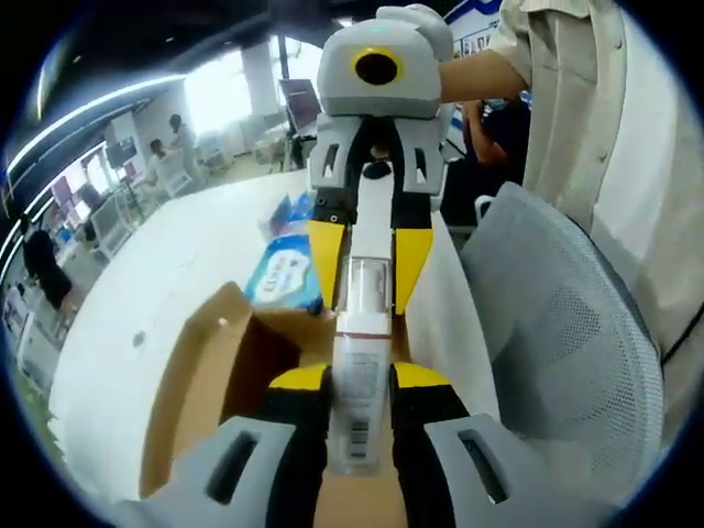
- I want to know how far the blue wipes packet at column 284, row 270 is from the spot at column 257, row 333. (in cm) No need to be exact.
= 14
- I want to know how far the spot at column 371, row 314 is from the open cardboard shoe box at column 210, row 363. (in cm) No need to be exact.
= 26
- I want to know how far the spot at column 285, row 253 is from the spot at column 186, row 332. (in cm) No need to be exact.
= 21
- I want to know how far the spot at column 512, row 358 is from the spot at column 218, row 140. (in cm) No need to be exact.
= 518
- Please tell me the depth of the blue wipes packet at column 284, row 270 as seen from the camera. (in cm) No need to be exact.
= 34
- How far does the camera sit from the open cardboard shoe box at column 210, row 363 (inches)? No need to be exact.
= 9
